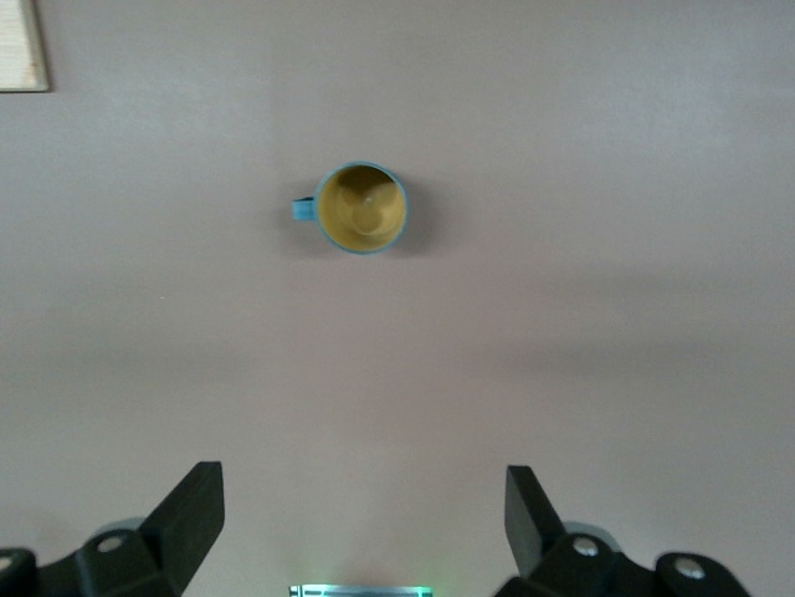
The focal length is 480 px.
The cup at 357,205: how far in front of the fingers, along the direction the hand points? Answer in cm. 36.8cm
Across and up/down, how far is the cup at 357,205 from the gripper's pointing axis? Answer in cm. left by 3.2cm, up by 11.9cm
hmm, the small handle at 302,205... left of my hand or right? left
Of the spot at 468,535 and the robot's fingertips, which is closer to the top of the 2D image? the robot's fingertips
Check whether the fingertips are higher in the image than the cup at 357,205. no
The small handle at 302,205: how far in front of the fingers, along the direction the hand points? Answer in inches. 13.0in
